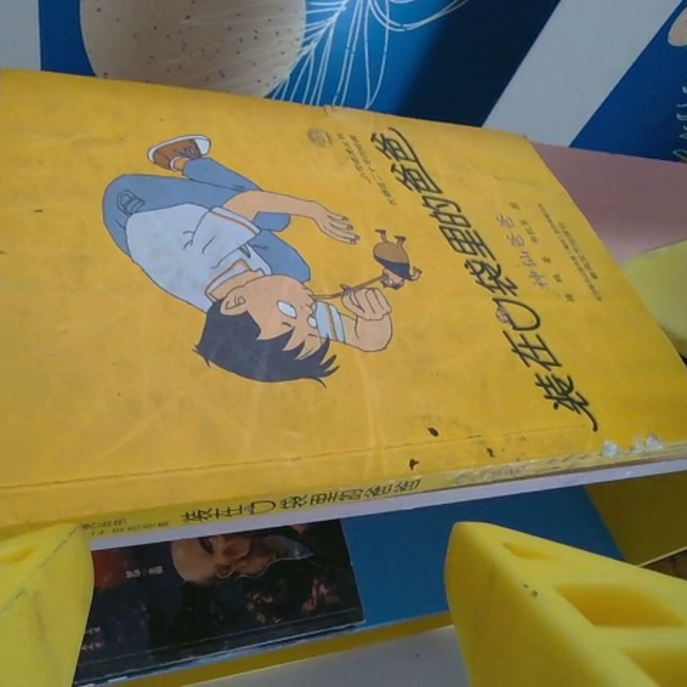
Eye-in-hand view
Horizontal position check: is the yellow book located at (288, 317) right or left of the pink top board located at (646, 201) in the image?
left

Imagine the robot picked up the pink top board located at (646, 201) and placed it at the yellow book located at (288, 317). Would it have moved the object closer to the camera or farther from the camera?
closer

To get to the yellow book located at (288, 317), what vertical direction in the photo does the pink top board located at (646, 201) need to move in?
down

